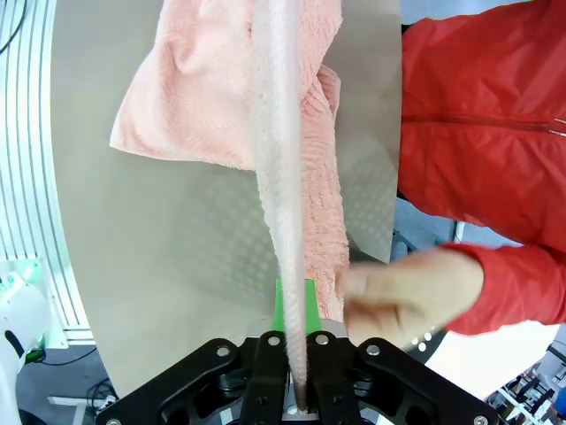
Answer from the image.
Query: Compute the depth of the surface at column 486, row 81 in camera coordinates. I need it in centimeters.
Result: 35.7 centimetres
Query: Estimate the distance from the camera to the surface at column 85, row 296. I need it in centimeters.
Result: 47.8 centimetres
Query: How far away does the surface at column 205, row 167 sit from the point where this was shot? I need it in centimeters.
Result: 48.1 centimetres
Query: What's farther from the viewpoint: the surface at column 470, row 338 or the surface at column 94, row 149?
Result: the surface at column 470, row 338
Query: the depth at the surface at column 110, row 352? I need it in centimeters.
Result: 52.0 centimetres
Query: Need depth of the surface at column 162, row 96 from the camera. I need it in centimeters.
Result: 42.2 centimetres
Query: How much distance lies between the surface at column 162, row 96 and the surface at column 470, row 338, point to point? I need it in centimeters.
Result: 104.7 centimetres
